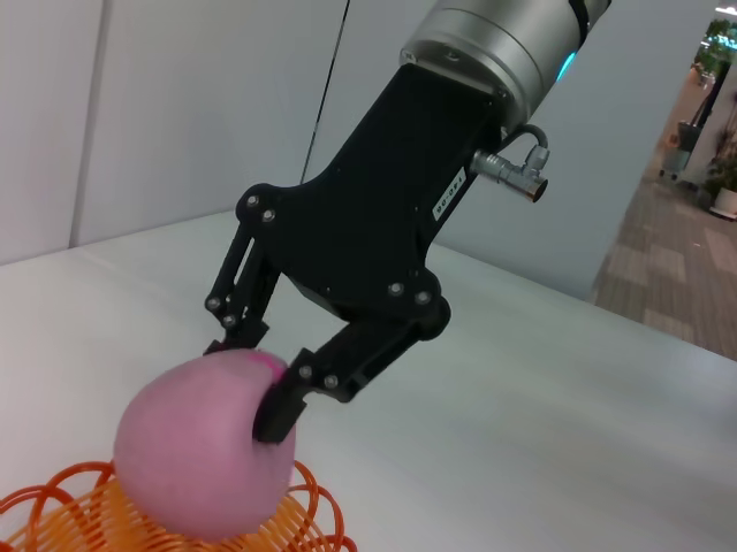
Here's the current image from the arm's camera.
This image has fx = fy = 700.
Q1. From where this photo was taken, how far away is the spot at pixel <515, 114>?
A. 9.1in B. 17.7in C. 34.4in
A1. A.

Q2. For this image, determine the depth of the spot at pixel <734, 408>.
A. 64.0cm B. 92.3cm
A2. A.

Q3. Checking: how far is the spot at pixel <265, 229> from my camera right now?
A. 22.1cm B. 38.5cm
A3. A.

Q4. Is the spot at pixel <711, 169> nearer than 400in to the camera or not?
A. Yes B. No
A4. A.

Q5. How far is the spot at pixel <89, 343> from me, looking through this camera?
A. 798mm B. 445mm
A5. B.

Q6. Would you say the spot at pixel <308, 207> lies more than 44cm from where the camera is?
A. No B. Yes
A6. A.

